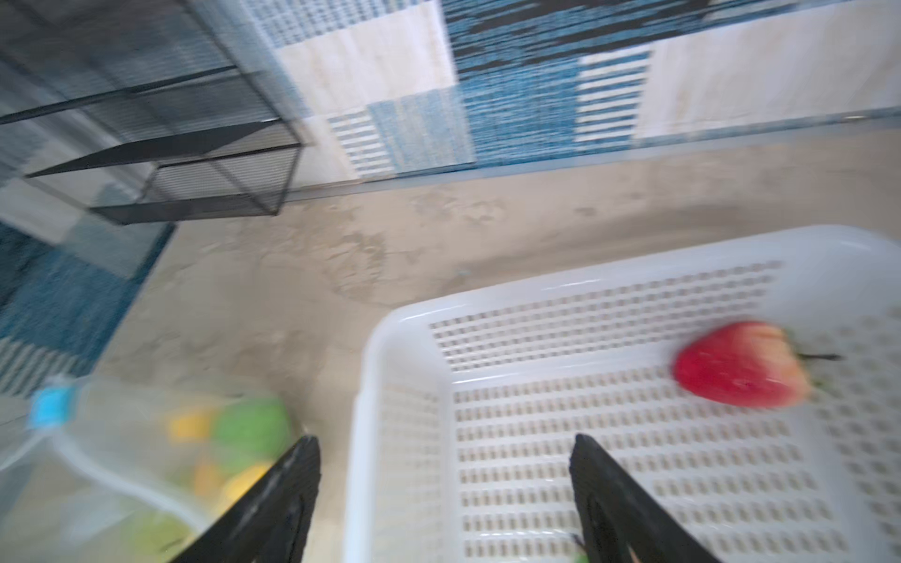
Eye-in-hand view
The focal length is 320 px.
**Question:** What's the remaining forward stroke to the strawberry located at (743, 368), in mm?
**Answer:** 110 millimeters in the pointing direction.

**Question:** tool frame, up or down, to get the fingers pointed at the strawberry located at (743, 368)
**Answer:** Go down.

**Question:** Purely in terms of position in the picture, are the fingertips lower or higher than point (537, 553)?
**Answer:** The fingertips are higher in the picture.

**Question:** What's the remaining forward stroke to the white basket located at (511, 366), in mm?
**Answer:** 172 millimeters in the pointing direction.

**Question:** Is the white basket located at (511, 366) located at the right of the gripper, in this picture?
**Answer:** Yes

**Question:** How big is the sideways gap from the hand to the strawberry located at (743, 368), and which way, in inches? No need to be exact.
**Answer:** Probably 8 inches right.

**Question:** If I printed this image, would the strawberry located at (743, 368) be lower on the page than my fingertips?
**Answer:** No.

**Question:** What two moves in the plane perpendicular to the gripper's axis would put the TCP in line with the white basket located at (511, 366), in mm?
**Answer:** Move 66 millimeters right and 120 millimeters down.

